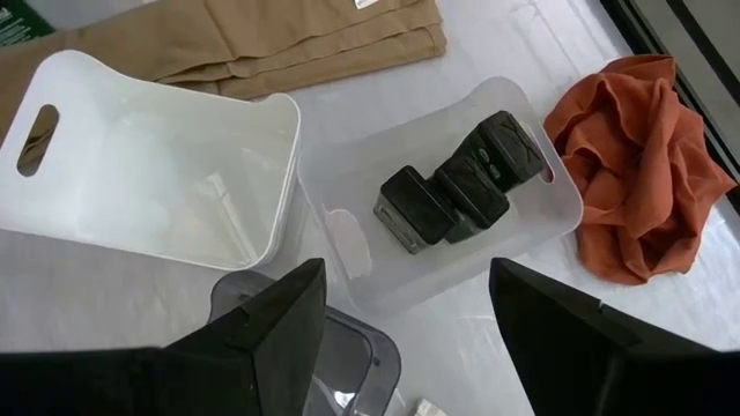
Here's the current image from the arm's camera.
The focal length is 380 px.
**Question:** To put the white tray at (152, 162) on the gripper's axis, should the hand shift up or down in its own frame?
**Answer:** For pointing at the white tray at (152, 162), the required vertical shift in the tool frame is down.

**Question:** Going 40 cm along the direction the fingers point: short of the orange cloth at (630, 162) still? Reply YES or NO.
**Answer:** NO

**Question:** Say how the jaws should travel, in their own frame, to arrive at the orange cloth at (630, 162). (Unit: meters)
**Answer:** It's 0.227 m right, 0.025 m down and 0.248 m forward.

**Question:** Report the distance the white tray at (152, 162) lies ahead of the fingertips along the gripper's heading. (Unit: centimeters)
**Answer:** Still 24.2 cm.

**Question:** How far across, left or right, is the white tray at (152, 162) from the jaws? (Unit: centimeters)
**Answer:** It's 21.7 cm left.

